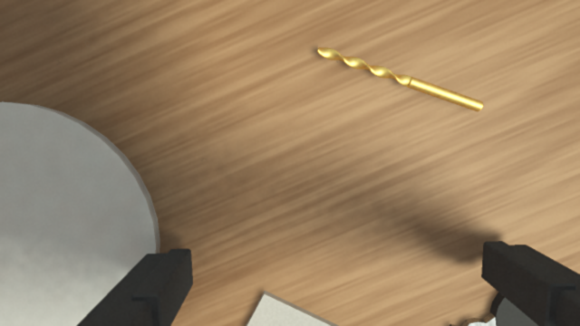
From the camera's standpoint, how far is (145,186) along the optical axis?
11.6cm

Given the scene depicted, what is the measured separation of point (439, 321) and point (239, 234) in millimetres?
77

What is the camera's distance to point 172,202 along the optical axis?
11.7cm

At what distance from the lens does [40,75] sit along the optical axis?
11.1cm

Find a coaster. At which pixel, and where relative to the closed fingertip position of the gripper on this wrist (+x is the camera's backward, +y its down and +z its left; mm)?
(65, 216), offset (0, -15, 87)

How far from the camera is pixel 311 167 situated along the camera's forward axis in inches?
4.59

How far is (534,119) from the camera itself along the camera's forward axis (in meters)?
0.116

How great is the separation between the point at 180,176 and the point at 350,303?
0.073 meters

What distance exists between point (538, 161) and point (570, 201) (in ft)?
0.060

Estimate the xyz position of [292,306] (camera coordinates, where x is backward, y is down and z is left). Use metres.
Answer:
(-0.121, 0.049, -0.001)

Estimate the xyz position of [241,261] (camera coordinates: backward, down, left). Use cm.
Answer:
(-12.1, 3.4, 1.7)

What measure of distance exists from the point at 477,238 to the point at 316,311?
6.1 centimetres

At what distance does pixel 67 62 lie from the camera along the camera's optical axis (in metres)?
0.111

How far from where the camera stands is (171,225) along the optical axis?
0.389 ft

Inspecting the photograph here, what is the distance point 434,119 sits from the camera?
4.53 inches
